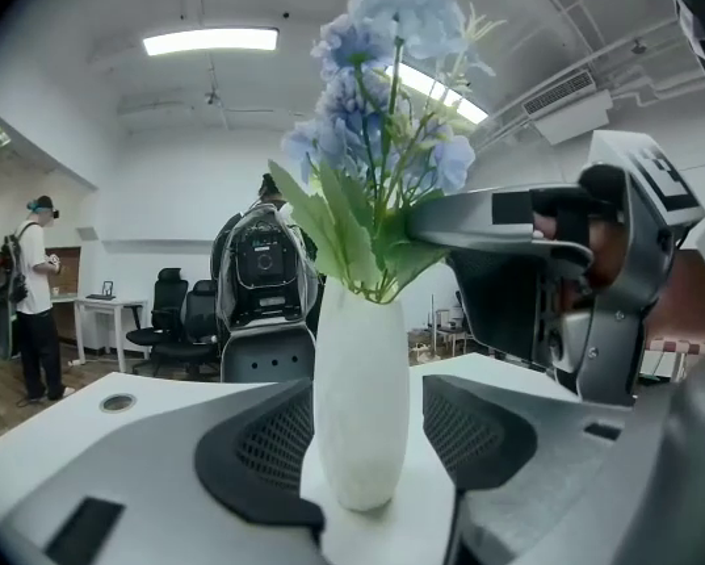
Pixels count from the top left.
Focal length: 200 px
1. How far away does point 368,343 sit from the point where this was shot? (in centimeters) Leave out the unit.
12.0
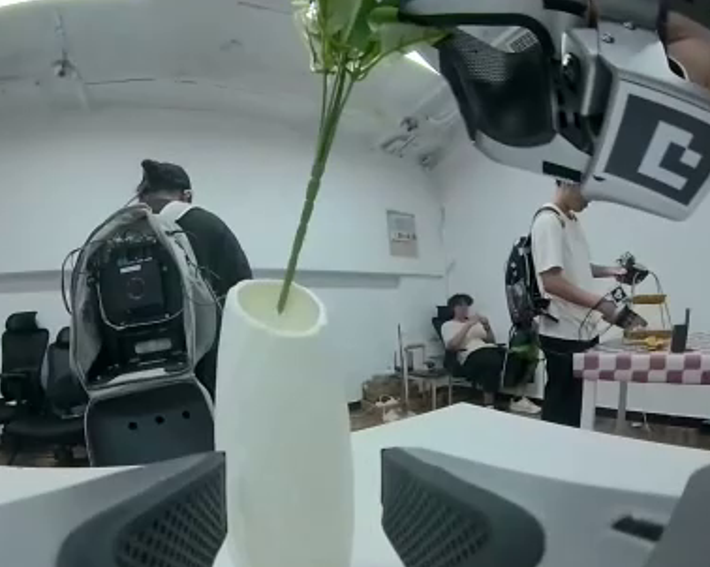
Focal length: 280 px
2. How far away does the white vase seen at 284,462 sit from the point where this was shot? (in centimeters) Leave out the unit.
10.3
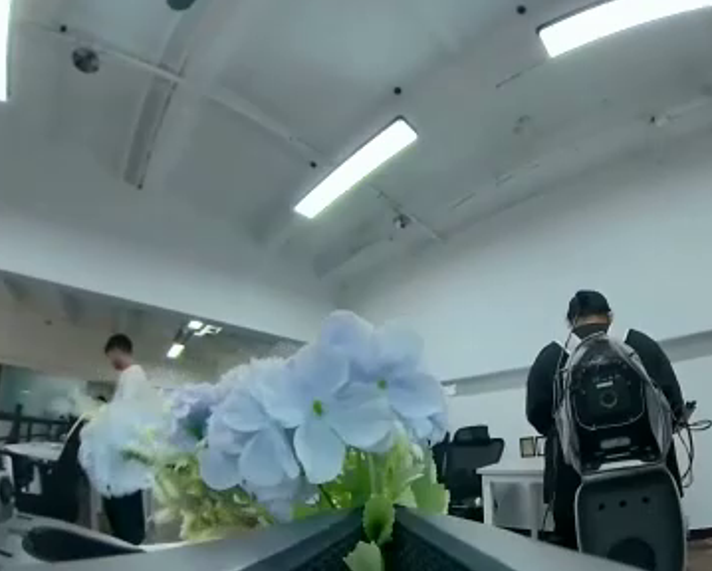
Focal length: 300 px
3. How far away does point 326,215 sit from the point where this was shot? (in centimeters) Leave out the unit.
338.9
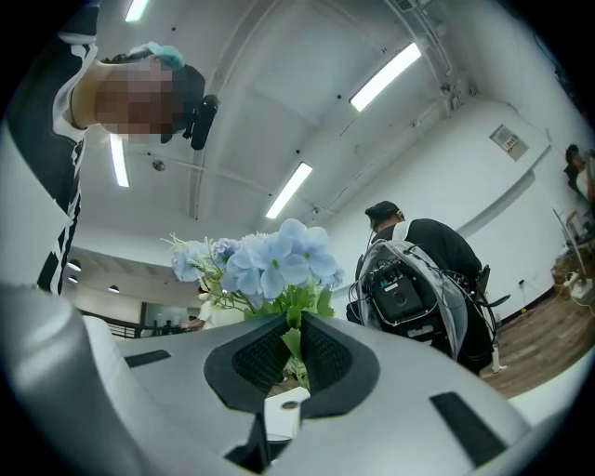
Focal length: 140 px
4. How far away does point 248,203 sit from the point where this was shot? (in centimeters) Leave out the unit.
288.5
